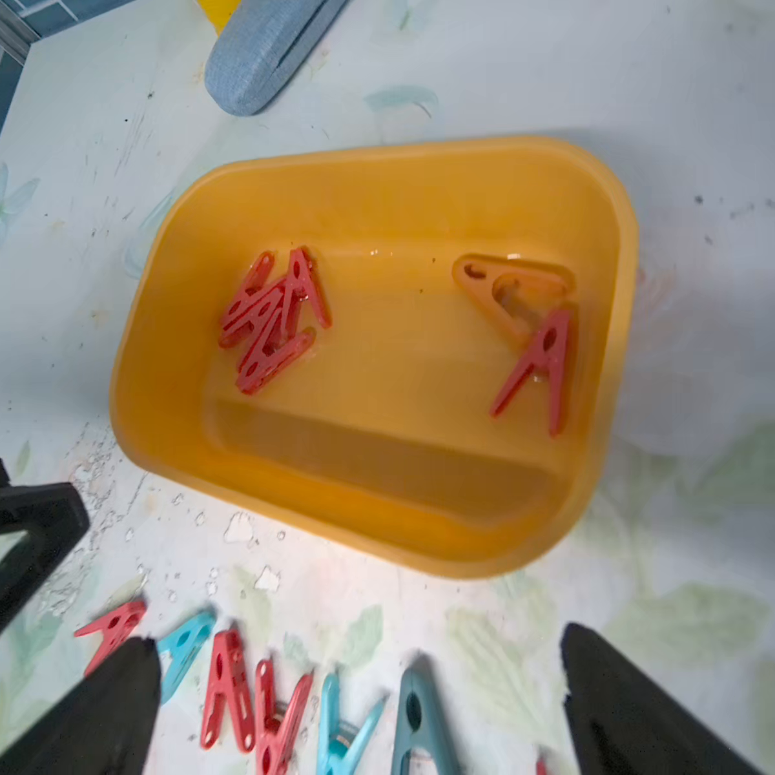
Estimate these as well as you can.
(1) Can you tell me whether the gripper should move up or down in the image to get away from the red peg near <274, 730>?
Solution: Up
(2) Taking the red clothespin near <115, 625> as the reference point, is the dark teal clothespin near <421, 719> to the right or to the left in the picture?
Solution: Right
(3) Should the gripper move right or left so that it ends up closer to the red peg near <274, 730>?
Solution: Left
